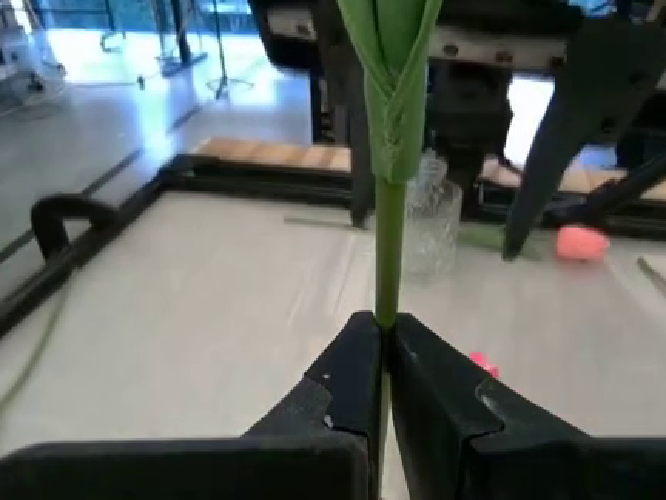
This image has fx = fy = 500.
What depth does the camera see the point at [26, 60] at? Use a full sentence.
Looking through the camera, the point at [26, 60] is about 4.1 m away.

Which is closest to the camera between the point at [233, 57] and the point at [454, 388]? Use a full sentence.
Of the point at [233, 57] and the point at [454, 388], nearest the camera position is the point at [454, 388].

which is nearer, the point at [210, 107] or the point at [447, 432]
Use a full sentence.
Weighing the point at [210, 107] against the point at [447, 432] for camera distance, the nearer is the point at [447, 432].

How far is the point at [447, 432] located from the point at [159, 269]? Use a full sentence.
The estimated distance from the point at [159, 269] to the point at [447, 432] is 0.5 m.

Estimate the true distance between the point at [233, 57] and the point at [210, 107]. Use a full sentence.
In the real scene, the point at [233, 57] and the point at [210, 107] are separated by 1.2 m, point to point.

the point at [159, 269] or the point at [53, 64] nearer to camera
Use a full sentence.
Of the point at [159, 269] and the point at [53, 64], nearest the camera position is the point at [159, 269].

